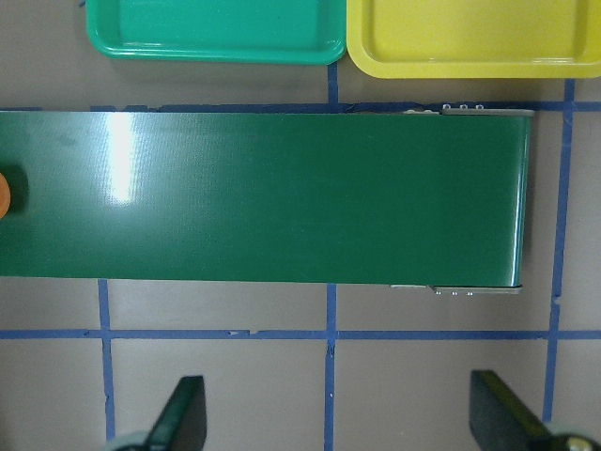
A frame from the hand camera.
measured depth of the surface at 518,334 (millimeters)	471
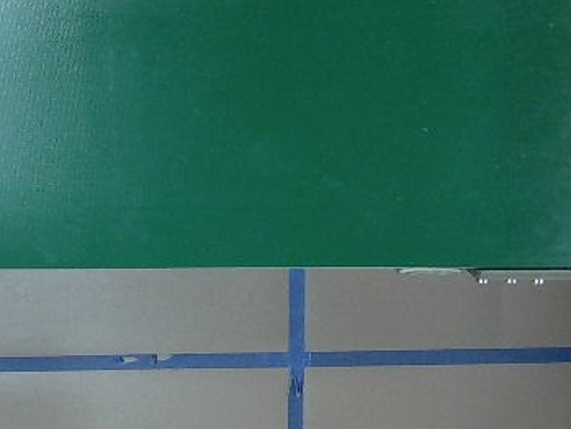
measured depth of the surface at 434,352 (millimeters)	476
